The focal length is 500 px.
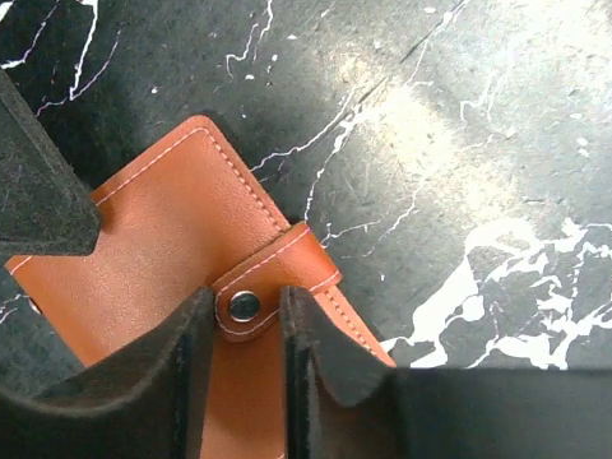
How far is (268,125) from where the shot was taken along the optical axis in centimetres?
15.2

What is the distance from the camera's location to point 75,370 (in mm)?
170

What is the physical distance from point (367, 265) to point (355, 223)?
0.01 metres

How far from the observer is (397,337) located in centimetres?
16.6

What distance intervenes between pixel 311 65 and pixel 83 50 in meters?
0.07

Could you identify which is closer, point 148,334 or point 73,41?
point 148,334

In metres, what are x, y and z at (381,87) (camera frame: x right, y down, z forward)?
(0.022, -0.042, 0.150)

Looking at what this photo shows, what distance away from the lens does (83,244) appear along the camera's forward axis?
0.423 feet

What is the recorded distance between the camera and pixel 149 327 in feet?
0.49

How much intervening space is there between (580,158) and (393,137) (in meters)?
0.06

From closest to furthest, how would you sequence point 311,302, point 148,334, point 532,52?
point 148,334 → point 311,302 → point 532,52

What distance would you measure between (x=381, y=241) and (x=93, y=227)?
0.09m

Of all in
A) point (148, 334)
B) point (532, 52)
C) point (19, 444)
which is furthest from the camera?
point (532, 52)

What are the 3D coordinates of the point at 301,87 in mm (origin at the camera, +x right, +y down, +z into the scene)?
(-1, -42, 150)

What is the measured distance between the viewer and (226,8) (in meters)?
0.15

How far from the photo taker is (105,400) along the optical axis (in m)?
0.07

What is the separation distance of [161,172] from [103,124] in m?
0.03

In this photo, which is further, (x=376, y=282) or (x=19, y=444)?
(x=376, y=282)

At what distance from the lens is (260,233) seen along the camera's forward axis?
0.14m

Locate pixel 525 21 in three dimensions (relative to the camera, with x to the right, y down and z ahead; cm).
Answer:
(6.2, -5.9, 14.6)

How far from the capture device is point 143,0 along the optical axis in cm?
14.6

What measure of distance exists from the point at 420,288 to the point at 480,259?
0.02 meters
